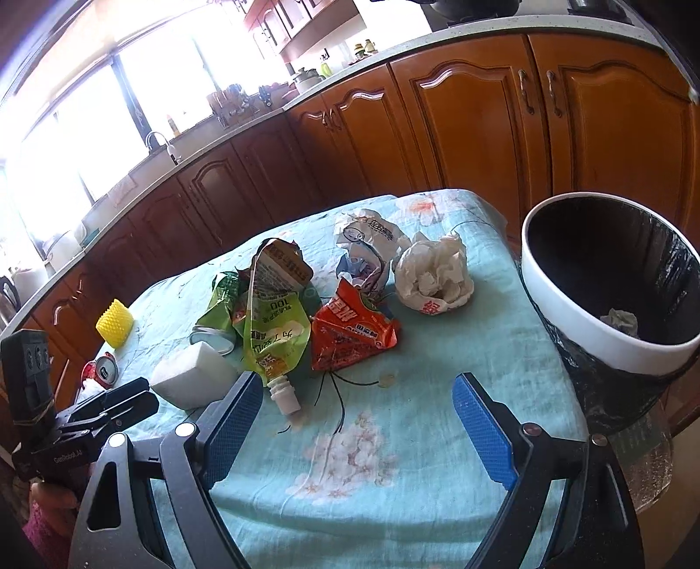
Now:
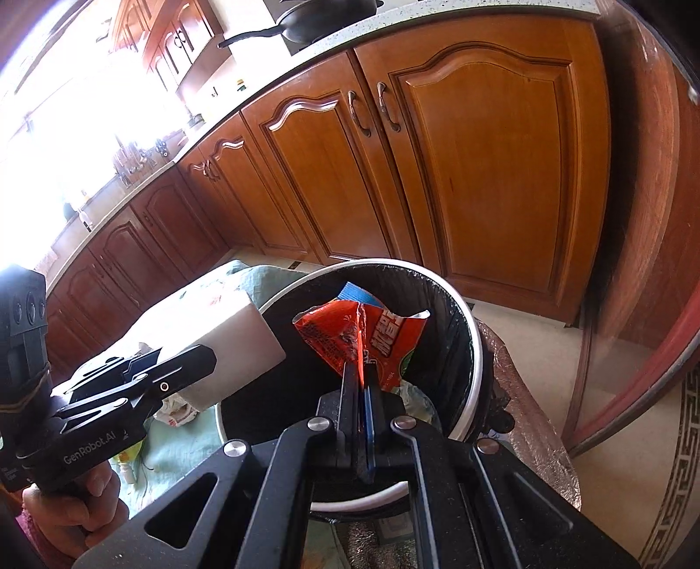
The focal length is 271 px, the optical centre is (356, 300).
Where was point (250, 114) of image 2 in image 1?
[401, 67]
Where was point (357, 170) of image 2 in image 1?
[510, 143]
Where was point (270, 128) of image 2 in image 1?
[422, 85]
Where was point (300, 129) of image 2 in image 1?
[459, 92]
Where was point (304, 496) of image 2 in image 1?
on the gripper
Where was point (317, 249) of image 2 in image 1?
hidden
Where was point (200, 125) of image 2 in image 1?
[317, 78]
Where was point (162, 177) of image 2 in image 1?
[267, 122]
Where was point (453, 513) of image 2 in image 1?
on the gripper
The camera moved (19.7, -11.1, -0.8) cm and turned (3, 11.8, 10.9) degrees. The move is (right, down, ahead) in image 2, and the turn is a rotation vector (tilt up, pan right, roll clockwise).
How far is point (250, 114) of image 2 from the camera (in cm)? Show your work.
In image 1: (401, 67)
Lens distortion: too large to triangulate
Estimated depth: about 62.3 cm
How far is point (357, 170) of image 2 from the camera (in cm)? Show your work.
In image 1: (510, 143)
Lens distortion: too large to triangulate
Estimated depth: about 61.7 cm
